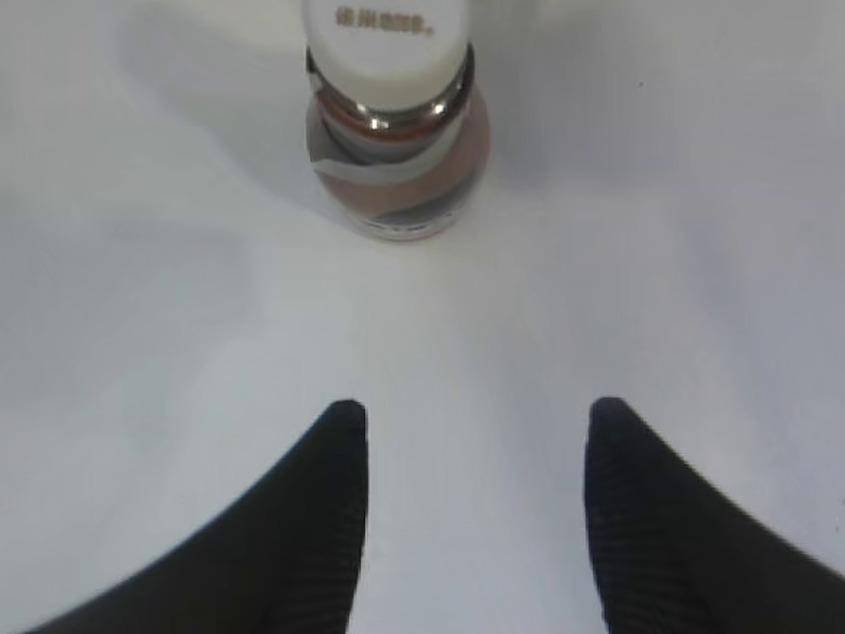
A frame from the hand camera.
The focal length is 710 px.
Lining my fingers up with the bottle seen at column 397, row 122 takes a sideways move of 0.7 inches to the left.
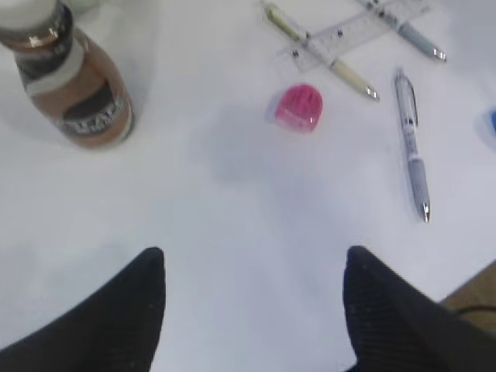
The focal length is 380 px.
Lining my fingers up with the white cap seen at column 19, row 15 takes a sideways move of 4.2 inches to the left.
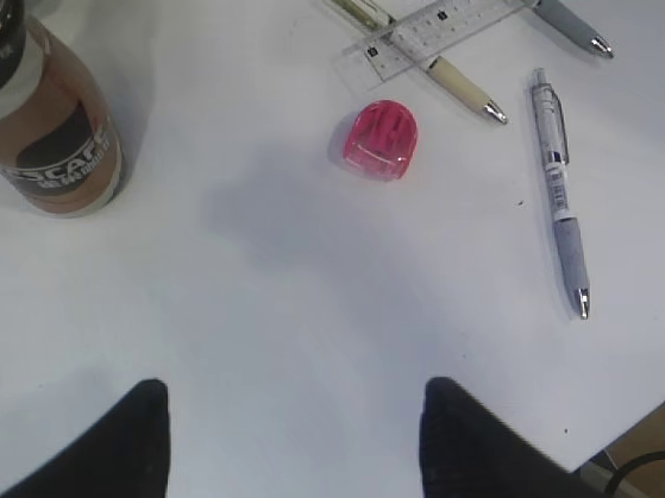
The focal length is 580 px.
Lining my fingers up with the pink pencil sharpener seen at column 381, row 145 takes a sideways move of 1.9 inches to the right.
